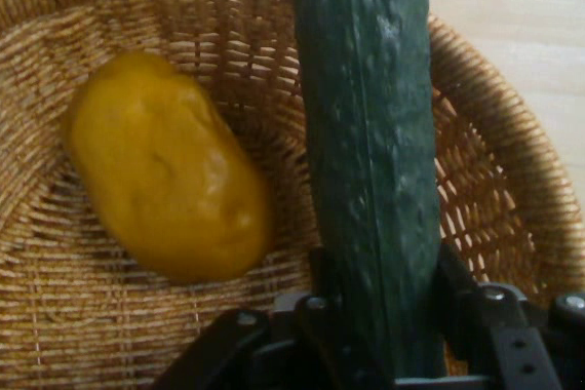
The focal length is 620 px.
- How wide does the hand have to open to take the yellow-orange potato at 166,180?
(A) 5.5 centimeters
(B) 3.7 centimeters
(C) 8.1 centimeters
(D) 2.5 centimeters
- A
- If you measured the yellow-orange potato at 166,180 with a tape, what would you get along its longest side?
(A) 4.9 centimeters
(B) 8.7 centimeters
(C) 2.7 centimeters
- B
